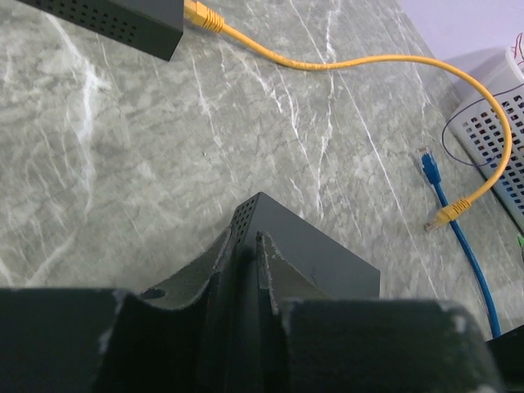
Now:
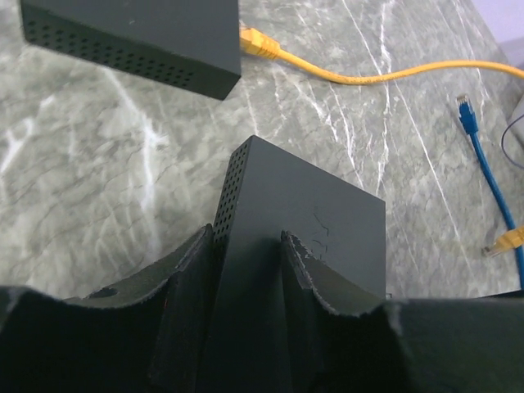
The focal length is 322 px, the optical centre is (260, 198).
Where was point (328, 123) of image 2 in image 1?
[273, 96]
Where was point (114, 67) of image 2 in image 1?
[58, 15]
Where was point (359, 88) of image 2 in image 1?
[304, 73]
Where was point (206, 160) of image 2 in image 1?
[148, 108]
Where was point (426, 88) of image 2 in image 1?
[369, 84]
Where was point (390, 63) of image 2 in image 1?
[335, 58]
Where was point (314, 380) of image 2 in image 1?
on the gripper
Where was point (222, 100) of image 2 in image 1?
[167, 61]
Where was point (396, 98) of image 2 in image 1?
[340, 87]
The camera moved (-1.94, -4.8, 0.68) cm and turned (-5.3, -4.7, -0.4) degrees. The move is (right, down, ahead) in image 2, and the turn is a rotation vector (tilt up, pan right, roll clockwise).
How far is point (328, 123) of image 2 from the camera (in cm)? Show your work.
In image 1: (273, 96)
Lens distortion: small
Corrected for the turn = (273, 96) rotated by (5.3, 4.7, 0.4) degrees = (301, 61)
Shift in y = 61 - 123 = -62 px
Pixels from centre = 61 - 198 = -137 px
Depth = (focal length * move down - pixels from centre * move ahead) / shift = (322 * (-4.8) - (-137) * 0.68) / (-62) = (-1545.6 - (-93.16)) / (-62) = -1452.44 / (-62) = 23.4 cm
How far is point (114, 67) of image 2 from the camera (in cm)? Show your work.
In image 1: (58, 15)
Lens distortion: small
Corrected for the turn = (58, 15) rotated by (5.3, 4.7, 0.4) degrees = (84, -18)
Shift in y = -18 - 67 = -85 px
Pixels from centre = -18 - 198 = -216 px
Depth = (focal length * move down - pixels from centre * move ahead) / shift = (322 * (-4.8) - (-216) * 0.68) / (-85) = (-1545.6 - (-146.88)) / (-85) = -1398.72 / (-85) = 16.5 cm
